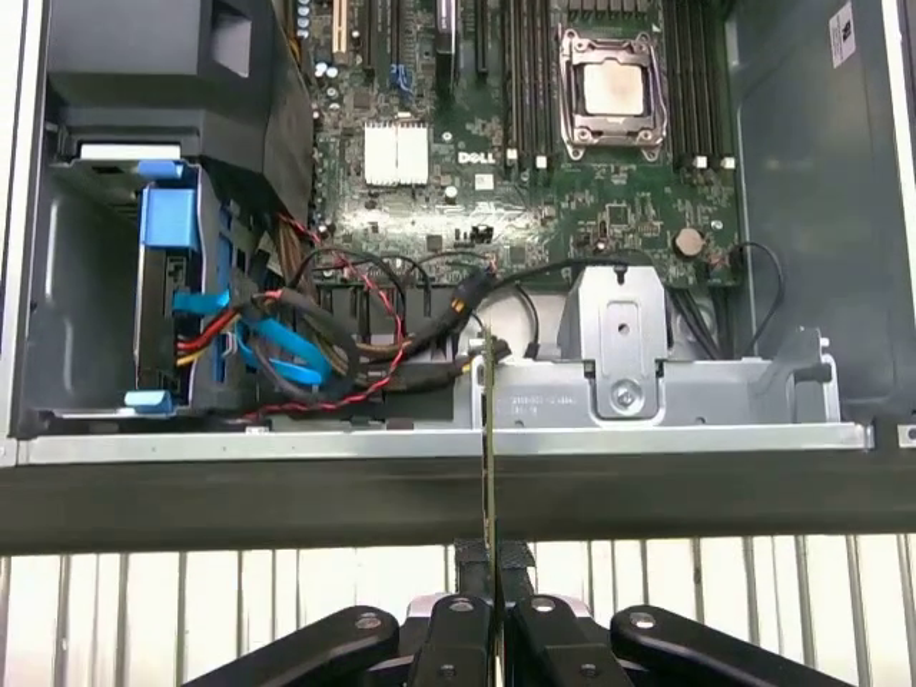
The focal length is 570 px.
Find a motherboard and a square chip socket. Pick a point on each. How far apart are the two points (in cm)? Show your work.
Motherboard: at (523, 135), depth ≈ 40.8 cm
Square chip socket: at (611, 103), depth ≈ 41.0 cm
Offset in the image plane ≈ 6.9 cm
Depth offset = 41.0 − 40.8 = 0.2 cm
Total distance = √(offset in the image plane² + depth offset²) = √(6.9² + 0.2²) = 6.9 cm
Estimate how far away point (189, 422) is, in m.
0.257
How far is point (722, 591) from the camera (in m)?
0.395
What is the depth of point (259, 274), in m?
0.330
